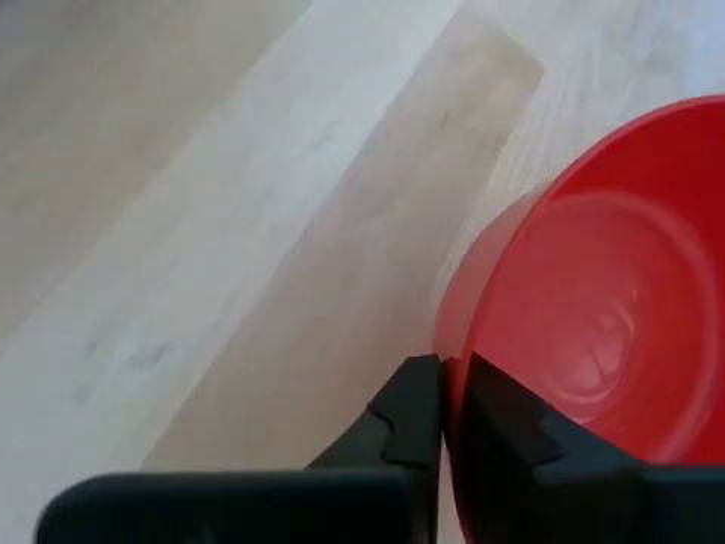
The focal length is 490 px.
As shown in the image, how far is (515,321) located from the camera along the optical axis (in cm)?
12.6

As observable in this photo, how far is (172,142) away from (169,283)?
0.149 feet

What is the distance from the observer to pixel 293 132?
0.560ft

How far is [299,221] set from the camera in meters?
0.163

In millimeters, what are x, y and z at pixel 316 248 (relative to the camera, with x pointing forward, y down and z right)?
(163, -8, -15)

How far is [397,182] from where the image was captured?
179 millimetres

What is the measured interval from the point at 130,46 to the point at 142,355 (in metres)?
0.099

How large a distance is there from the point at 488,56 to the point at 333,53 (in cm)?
7.1

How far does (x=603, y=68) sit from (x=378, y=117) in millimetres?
129

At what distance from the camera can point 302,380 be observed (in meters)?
0.150

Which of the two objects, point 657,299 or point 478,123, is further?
point 478,123

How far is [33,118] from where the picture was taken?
0.478 ft

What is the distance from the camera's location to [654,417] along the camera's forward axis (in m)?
0.137

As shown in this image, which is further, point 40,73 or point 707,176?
point 40,73

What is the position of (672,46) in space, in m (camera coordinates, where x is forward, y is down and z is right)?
(0.255, -0.123, 0.169)

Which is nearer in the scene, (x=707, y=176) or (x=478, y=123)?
(x=707, y=176)

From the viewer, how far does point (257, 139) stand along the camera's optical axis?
0.544ft

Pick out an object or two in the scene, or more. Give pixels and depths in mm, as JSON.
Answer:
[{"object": "red bowl", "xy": [659, 287], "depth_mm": 136}]
